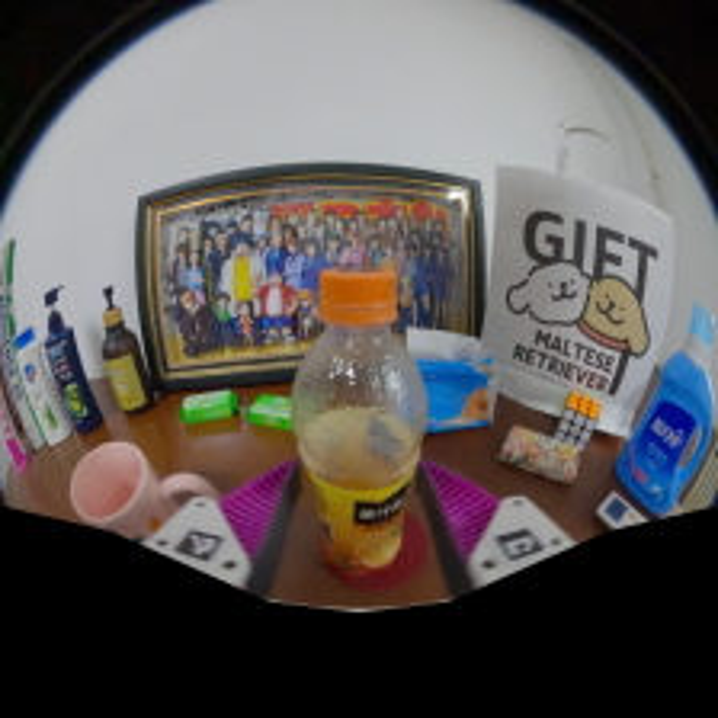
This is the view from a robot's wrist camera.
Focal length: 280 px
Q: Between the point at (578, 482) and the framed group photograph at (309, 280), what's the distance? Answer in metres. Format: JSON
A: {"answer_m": 0.471}
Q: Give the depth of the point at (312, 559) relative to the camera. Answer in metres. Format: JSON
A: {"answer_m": 0.186}
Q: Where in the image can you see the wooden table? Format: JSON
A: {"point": [193, 459]}
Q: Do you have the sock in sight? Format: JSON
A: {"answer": false}
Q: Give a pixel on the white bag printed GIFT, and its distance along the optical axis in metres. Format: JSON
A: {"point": [584, 306], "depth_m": 0.278}
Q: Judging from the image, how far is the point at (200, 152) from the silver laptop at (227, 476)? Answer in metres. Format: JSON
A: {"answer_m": null}
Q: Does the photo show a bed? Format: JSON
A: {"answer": false}
